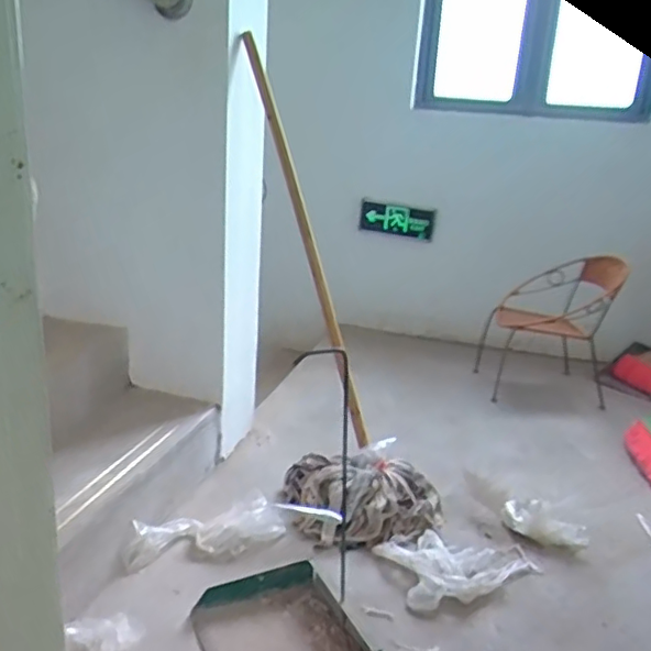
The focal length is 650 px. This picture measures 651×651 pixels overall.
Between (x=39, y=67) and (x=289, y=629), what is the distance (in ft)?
4.52

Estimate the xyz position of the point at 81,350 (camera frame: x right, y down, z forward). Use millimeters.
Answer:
(-655, 67, 1742)

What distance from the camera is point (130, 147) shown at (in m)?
1.62

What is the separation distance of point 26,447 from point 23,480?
1.6 centimetres

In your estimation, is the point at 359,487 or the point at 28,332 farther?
the point at 359,487

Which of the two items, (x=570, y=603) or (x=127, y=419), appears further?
(x=127, y=419)

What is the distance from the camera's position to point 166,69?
1.53m

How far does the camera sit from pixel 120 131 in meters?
1.61

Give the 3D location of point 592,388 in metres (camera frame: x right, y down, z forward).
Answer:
(1.103, 0.261, 2.680)

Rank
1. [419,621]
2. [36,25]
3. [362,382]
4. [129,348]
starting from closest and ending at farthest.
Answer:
[419,621]
[36,25]
[129,348]
[362,382]

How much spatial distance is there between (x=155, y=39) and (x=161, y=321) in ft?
2.27

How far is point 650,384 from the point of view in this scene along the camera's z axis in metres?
2.64

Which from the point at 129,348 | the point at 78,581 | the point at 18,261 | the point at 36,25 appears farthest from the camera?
the point at 129,348

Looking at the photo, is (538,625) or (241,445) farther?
(241,445)

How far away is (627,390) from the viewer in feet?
8.65

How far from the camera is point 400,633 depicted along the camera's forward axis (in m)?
1.25

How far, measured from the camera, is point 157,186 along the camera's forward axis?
163.3 cm

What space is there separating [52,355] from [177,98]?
2.478ft

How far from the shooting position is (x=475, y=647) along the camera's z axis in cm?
122.3

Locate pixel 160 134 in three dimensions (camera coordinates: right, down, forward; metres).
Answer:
(-0.407, -0.470, 1.595)

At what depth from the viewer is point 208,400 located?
1778 mm

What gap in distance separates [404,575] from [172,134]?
1.16m

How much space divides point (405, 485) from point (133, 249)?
3.039 feet
